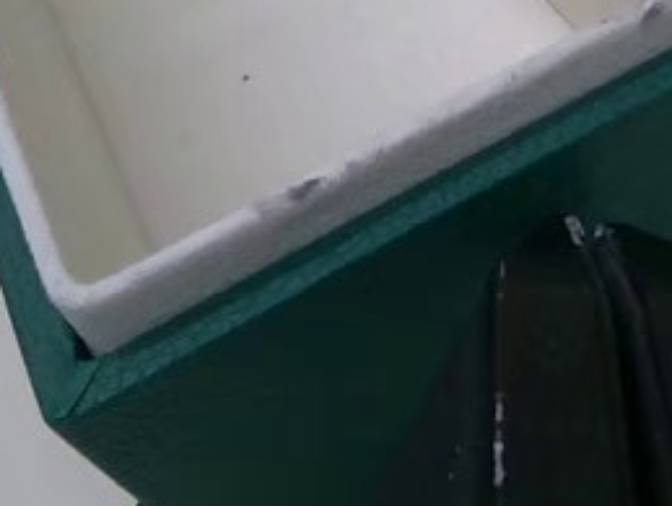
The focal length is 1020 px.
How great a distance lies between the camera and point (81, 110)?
16.5cm

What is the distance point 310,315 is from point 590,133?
2.9cm

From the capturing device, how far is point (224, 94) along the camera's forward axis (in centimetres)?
17.8

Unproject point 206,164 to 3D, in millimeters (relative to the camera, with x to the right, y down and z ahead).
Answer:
(-21, -15, 171)

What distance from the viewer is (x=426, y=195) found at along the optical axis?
0.288 ft

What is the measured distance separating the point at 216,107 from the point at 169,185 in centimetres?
1.7

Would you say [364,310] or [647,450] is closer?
[647,450]

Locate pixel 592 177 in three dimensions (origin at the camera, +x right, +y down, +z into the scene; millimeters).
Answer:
(24, -7, 93)

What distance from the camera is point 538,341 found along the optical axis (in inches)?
2.83

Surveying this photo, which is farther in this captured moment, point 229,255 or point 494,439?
point 229,255

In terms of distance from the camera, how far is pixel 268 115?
174 millimetres

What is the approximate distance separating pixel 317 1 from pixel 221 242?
110 millimetres

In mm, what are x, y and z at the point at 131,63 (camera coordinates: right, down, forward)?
(-36, -34, 186)

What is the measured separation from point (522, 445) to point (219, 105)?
0.125 meters

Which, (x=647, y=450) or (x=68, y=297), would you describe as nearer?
(x=647, y=450)

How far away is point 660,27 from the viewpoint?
88 millimetres

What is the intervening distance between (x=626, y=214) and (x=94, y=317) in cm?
5.1

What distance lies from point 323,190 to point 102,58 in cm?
11.4

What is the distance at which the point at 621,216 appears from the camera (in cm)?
10.1

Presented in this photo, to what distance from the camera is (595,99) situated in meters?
0.089

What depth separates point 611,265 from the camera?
8.2 centimetres

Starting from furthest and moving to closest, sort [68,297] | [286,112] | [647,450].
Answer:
[286,112] > [68,297] > [647,450]

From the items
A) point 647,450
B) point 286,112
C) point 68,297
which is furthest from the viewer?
point 286,112
